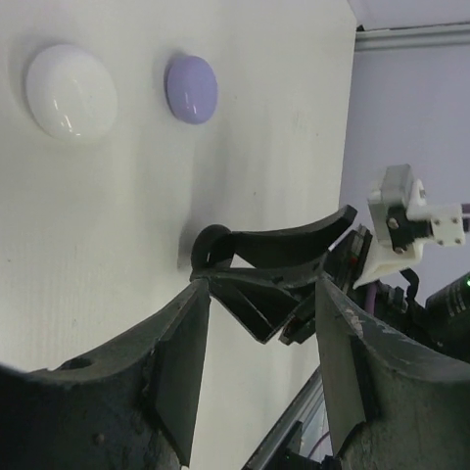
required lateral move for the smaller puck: Left.
